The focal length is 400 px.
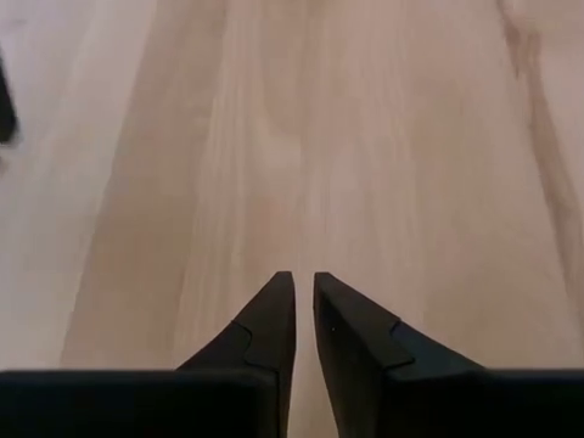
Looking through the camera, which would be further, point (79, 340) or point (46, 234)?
point (46, 234)

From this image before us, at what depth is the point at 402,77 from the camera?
0.620ft

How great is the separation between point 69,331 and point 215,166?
9.4cm

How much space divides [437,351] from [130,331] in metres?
0.13

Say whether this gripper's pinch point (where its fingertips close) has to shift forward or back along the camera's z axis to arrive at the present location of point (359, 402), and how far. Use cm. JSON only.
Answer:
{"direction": "back", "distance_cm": 3.9}

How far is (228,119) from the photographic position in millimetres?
193

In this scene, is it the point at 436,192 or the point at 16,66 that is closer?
the point at 436,192

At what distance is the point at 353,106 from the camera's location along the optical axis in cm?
18.6

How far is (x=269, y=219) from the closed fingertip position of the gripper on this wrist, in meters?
0.06

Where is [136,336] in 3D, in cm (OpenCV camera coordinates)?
(-6.1, 4.6, 15.2)

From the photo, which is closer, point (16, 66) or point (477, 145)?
point (477, 145)

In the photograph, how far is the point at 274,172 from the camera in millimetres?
176

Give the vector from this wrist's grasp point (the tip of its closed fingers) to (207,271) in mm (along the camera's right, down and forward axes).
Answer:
(-40, 1, 50)

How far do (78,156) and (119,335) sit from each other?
0.326 feet

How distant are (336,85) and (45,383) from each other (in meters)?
0.18

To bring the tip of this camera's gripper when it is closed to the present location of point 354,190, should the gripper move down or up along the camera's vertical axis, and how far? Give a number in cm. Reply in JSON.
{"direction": "up", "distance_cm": 3.2}

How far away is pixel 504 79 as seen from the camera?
0.18 metres

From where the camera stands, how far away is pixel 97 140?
0.20 m

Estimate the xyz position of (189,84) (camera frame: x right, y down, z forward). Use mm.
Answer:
(-55, -72, 208)

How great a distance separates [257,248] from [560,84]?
0.487 feet

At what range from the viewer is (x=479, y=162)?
16.4 cm

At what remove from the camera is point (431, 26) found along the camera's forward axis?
200 millimetres

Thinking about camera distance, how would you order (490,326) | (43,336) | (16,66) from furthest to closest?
1. (16,66)
2. (43,336)
3. (490,326)

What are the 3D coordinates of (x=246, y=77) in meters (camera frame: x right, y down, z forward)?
(-0.024, -0.073, 0.204)

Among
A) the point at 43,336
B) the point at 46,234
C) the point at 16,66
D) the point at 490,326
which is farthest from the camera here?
the point at 16,66

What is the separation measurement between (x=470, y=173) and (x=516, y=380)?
0.464ft

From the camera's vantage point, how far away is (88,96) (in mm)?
215
